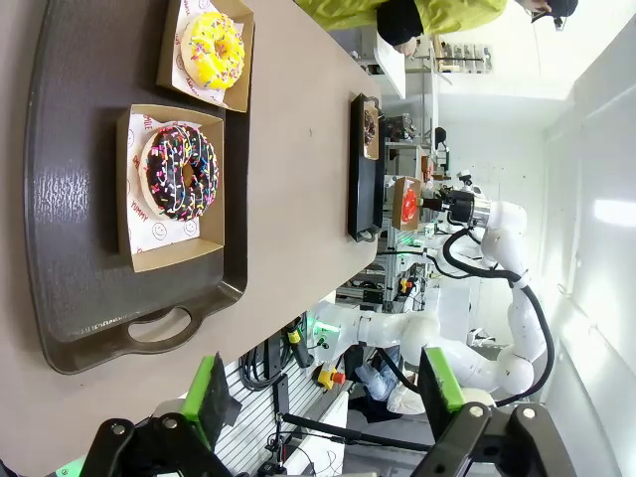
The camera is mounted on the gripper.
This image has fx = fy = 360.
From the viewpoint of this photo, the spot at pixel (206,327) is 43.5 cm away.
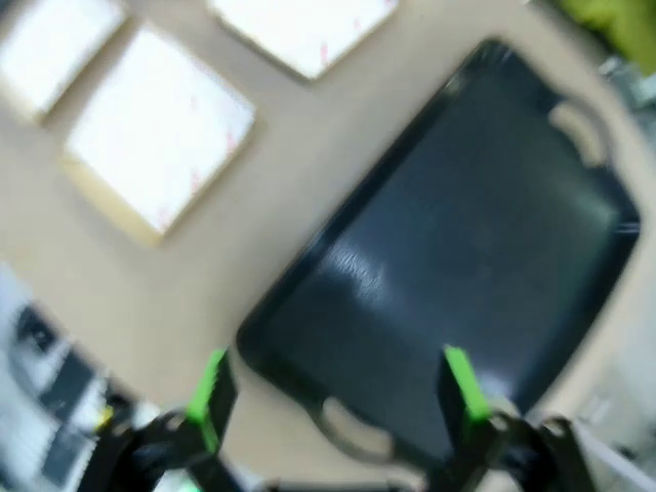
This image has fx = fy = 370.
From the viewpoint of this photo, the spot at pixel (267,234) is 30.6 cm away.
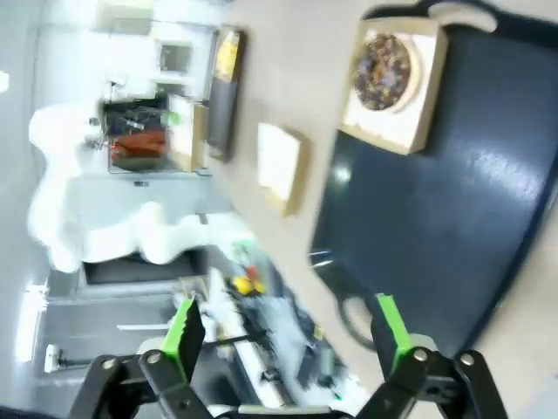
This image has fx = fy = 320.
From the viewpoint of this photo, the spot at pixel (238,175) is 85.0 cm away.
